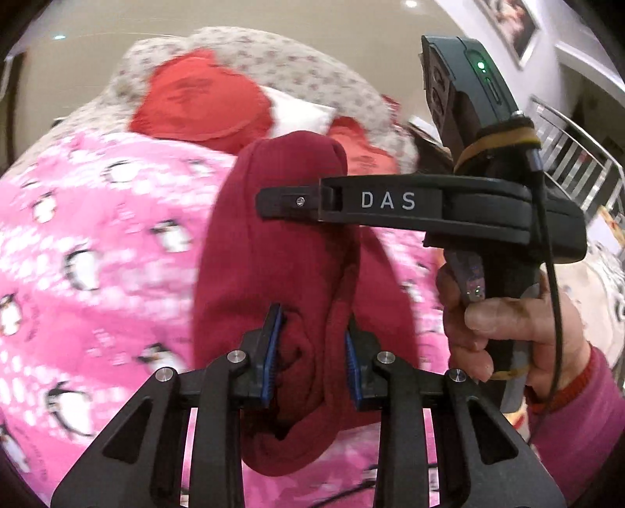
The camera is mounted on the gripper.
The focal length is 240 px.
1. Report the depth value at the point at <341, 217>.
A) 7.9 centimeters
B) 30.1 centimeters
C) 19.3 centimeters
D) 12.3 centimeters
A) 7.9 centimeters
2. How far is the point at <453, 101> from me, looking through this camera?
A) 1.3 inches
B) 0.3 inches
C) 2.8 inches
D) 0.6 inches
C) 2.8 inches
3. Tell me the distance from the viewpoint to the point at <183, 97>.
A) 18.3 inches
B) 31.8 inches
A) 18.3 inches
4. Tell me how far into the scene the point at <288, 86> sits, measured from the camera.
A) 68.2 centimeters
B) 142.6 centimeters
A) 68.2 centimeters
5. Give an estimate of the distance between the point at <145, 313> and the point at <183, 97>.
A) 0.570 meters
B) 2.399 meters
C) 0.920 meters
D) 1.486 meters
A) 0.570 meters
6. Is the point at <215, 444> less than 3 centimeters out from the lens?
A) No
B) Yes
A) No
